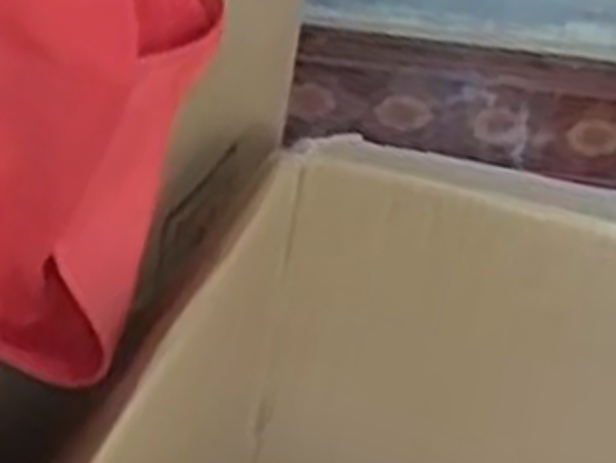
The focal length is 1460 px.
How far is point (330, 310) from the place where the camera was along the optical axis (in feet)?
2.599

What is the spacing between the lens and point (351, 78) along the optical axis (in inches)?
54.39

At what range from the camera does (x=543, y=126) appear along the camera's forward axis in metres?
1.390

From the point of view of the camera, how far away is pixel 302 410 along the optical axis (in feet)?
2.757

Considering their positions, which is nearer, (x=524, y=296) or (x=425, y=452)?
(x=524, y=296)

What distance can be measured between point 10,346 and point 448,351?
0.824 ft

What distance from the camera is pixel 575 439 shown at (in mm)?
783

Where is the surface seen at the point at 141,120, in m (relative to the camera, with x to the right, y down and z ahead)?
(-0.077, -0.051, 0.669)

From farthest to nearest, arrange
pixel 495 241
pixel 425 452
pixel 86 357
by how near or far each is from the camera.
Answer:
pixel 425 452, pixel 495 241, pixel 86 357

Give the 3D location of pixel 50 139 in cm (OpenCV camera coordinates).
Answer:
(-11.4, -4.1, 64.0)

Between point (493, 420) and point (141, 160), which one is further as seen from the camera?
point (493, 420)

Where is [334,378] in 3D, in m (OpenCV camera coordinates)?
(0.015, 0.082, 0.818)

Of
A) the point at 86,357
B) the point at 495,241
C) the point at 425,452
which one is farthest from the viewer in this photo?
the point at 425,452

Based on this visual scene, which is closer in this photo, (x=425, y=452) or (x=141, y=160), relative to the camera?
(x=141, y=160)

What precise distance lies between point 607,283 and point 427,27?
26.59 inches

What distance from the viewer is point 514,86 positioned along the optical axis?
53.56 inches

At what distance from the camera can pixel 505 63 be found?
135.3cm

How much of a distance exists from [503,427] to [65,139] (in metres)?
0.300

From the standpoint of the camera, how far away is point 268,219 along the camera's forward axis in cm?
77.5

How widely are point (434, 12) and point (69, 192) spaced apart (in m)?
0.782

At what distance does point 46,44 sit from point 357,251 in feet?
0.716

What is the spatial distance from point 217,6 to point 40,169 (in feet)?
0.367

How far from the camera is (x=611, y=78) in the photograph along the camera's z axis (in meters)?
1.394
